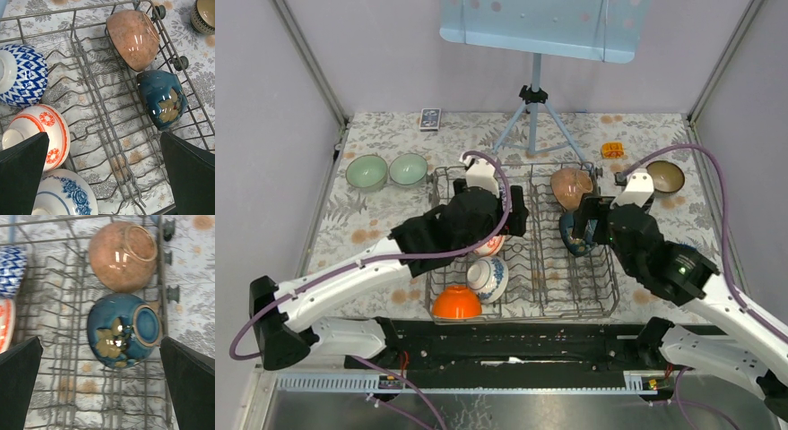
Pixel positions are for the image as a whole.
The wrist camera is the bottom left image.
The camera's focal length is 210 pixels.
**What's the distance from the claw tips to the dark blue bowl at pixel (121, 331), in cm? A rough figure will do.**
~14cm

